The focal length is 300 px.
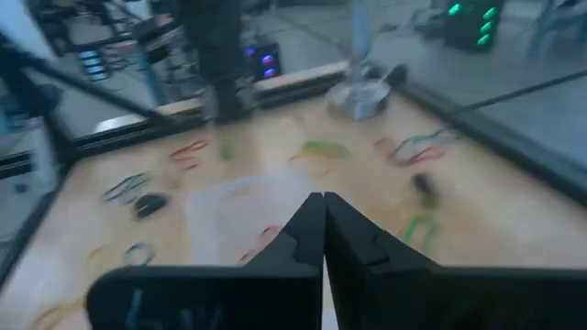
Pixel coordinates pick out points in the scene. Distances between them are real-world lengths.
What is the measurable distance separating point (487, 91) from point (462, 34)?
43.61 inches

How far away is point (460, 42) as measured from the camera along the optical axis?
3267mm

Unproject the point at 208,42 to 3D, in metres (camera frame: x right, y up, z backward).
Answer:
(-0.106, 0.156, -0.377)

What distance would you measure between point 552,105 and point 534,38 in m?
1.55

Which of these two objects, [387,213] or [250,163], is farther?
[250,163]

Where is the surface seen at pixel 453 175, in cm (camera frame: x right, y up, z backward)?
(23.9, -1.6, -43.6)

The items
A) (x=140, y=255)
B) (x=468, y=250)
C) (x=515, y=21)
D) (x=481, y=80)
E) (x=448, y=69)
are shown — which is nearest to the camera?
(x=468, y=250)

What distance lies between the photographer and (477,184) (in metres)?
0.41

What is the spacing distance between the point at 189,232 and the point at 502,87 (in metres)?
2.93

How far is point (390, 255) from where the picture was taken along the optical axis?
6.4cm

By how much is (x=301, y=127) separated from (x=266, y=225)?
27.2cm

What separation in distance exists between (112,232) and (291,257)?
0.47 m

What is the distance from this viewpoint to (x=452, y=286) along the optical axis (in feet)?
0.11

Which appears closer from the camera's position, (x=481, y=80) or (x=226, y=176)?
(x=226, y=176)

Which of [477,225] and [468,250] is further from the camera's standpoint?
[477,225]

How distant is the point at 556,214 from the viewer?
1.169 feet

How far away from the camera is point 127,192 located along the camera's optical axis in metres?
0.52

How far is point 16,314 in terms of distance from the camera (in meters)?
0.34

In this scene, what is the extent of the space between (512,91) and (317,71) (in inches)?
94.80

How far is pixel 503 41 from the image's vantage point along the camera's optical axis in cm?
333.1

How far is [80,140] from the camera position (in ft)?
2.16

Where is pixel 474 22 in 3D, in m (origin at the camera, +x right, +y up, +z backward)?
(1.911, 1.489, -3.079)

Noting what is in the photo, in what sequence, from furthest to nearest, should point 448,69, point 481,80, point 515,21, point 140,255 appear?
point 515,21, point 448,69, point 481,80, point 140,255
